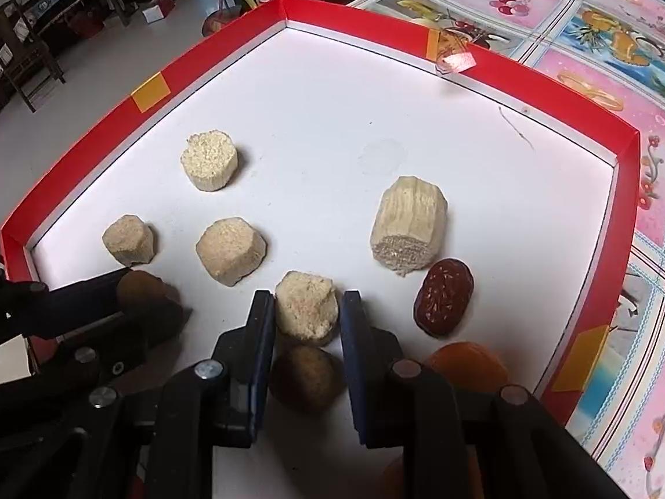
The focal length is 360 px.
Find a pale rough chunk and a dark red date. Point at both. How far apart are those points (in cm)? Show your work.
Pale rough chunk: pixel (408, 228), depth: about 11.6 cm
Dark red date: pixel (447, 289), depth: about 11.1 cm
Gap across the image: about 2.4 cm
Depth gap = 11.6 - 11.1 = 0.5 cm
Straight-line distance = sqrt(gap across the image^2 + depth gap^2) = sqrt(2.4^2 + 0.5^2) = 2.5 cm
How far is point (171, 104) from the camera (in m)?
0.222
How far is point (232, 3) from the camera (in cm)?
201.4
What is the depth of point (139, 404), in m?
0.068
